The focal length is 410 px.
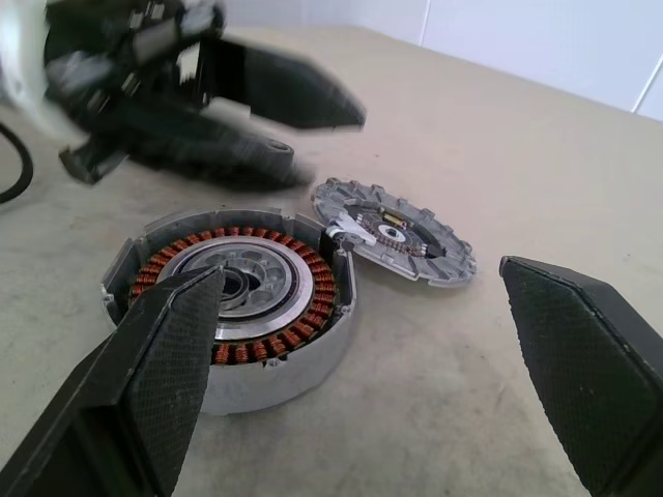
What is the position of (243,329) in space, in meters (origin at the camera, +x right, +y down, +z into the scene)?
(-0.024, 0.022, 0.117)

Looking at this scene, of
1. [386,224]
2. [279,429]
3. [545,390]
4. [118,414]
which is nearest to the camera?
[118,414]

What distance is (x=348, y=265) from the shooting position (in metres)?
0.14

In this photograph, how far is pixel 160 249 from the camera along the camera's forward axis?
0.14m

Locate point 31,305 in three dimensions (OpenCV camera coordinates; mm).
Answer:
(-101, 18, 139)

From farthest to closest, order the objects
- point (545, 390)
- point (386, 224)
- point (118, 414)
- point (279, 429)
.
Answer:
point (386, 224), point (279, 429), point (545, 390), point (118, 414)

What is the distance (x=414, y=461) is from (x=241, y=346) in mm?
56

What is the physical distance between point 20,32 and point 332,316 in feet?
0.40

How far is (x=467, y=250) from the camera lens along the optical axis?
18.4cm

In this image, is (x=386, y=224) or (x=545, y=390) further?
(x=386, y=224)

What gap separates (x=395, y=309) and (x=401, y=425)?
0.05 metres

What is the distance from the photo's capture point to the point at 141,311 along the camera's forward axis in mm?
70

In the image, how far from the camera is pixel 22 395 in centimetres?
11.4

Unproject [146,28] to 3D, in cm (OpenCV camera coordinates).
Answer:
(-5.8, -7.2, 12.9)

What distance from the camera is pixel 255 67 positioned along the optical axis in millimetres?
164

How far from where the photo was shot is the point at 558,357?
2.96 inches

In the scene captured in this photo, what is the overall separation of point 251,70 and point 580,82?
0.51 m

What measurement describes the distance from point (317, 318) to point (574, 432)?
0.237ft

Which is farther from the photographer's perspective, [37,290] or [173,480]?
[37,290]

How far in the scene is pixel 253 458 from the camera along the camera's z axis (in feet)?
0.35

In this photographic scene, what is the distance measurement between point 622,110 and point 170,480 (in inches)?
21.22

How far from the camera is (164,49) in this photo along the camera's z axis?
0.14 m
